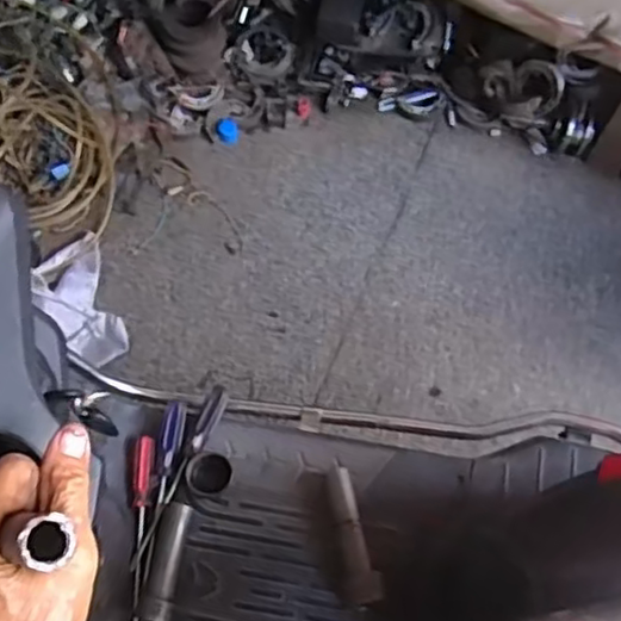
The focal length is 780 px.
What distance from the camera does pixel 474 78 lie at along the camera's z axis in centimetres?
145.1

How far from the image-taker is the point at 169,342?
134.1cm

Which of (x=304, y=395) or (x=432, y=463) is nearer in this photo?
(x=432, y=463)

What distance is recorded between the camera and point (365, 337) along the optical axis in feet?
4.440

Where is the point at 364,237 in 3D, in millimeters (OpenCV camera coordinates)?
(95, -129, 1418)

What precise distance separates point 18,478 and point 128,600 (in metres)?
0.584

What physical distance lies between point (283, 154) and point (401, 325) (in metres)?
0.390

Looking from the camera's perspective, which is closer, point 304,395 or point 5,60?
point 304,395

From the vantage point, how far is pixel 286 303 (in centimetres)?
136.1

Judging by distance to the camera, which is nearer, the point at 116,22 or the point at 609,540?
the point at 609,540

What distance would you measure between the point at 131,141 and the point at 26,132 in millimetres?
185

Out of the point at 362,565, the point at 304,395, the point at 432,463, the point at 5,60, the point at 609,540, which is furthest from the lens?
the point at 5,60

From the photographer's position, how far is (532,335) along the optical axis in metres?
1.375

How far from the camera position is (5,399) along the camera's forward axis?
0.387 meters

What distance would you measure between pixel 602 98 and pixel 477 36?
0.238 metres

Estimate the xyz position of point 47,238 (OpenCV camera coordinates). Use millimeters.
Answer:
(-469, -126, 1374)

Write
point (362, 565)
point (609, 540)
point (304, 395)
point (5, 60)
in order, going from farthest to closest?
1. point (5, 60)
2. point (304, 395)
3. point (362, 565)
4. point (609, 540)

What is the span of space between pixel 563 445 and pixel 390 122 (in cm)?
77.8

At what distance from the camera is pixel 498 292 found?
4.581 ft

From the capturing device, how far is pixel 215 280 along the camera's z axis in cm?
138.7

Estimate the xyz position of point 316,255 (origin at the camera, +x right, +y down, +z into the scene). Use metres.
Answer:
(0.009, -0.096, 1.401)

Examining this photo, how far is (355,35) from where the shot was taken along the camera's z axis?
4.603 ft

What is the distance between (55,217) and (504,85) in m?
0.829
